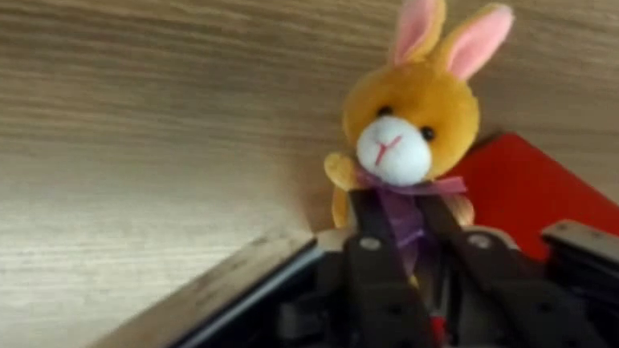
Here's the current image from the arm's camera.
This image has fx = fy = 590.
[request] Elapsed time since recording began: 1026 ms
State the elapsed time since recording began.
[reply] 1026 ms
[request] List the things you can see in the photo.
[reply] A plush rabbit, a red object, a wood-grain surface and parts of a gripper are in view.
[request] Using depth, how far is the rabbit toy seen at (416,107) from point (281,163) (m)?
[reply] About 0.132 m.
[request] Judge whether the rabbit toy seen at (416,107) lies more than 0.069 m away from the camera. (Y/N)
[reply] Y.
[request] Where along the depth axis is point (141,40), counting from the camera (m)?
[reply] About 0.227 m.
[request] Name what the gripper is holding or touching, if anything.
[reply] A plush rabbit
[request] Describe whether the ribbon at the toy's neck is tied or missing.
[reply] The purple ribbon is tied around the toy's neck.
